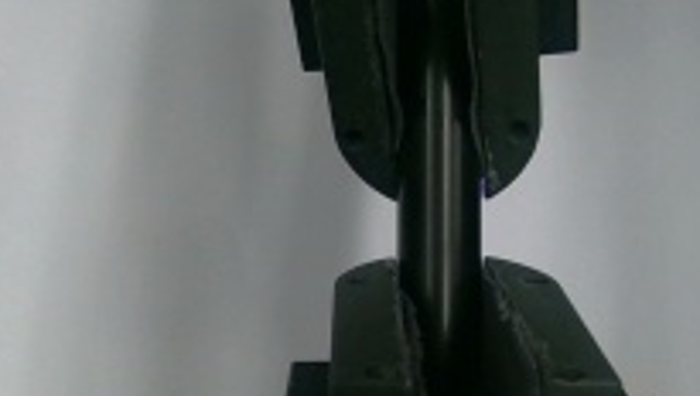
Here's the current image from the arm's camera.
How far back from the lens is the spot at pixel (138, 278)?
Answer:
The camera is 225 mm from the spot at pixel (138, 278).
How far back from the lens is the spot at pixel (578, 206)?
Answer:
The camera is 208 mm from the spot at pixel (578, 206).
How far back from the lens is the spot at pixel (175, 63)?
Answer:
The camera is 244 mm from the spot at pixel (175, 63).
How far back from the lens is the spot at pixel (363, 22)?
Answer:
The camera is 86 mm from the spot at pixel (363, 22).
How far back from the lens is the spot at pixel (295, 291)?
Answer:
The camera is 215 mm from the spot at pixel (295, 291).
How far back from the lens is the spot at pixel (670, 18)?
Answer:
The camera is 220 mm from the spot at pixel (670, 18).
